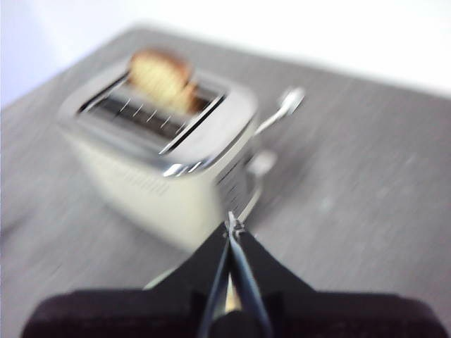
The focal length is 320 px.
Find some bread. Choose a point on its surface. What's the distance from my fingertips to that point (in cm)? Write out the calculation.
Where the fingertips would meet: at (230, 229), depth ≈ 13.4 cm
Bread: at (158, 74), depth ≈ 39.7 cm
Forward = object depth − fingertip depth = 39.7 − 13.4 = 26.3 cm
Right of the fingertips ≈ -9.0 cm
Down from the fingertips ≈ -14.3 cm
Distance = √(forward² + right² + down²) = √(26.3² + (-9.0)² + (-14.3)²) = 31.3 cm
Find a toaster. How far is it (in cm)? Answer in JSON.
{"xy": [174, 170], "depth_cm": 32.7}
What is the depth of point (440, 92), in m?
0.621
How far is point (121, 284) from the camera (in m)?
0.438
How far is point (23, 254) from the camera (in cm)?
48.7
